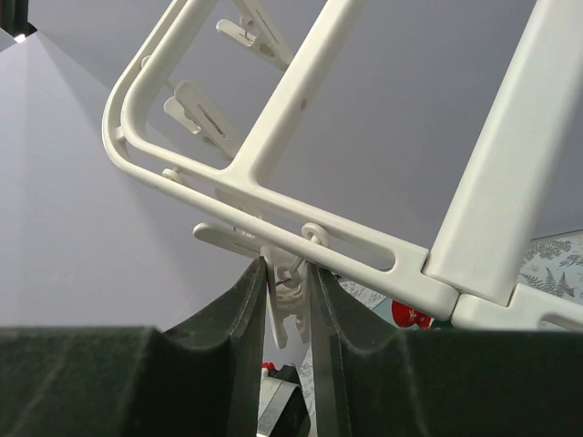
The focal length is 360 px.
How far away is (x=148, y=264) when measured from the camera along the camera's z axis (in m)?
0.79

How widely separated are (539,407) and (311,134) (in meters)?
0.70

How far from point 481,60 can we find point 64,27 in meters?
0.82

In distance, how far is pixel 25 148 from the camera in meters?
0.71

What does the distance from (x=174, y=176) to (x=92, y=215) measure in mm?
700

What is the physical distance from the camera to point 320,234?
12.7 cm

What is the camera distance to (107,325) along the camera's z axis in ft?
2.33

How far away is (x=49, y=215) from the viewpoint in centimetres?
70.2

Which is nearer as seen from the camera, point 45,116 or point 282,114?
point 282,114

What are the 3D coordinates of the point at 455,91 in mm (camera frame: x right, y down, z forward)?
(244, -195, 528)

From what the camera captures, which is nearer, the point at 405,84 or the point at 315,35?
the point at 315,35

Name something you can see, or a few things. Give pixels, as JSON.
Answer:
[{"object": "hanger", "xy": [506, 164]}]

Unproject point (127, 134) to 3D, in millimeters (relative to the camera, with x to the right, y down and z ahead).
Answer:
(-77, -41, 167)

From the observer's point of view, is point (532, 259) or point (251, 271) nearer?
point (251, 271)

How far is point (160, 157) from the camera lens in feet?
0.51

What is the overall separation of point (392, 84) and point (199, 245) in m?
0.56

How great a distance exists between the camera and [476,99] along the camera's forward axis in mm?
523

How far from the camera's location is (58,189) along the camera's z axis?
2.376 feet
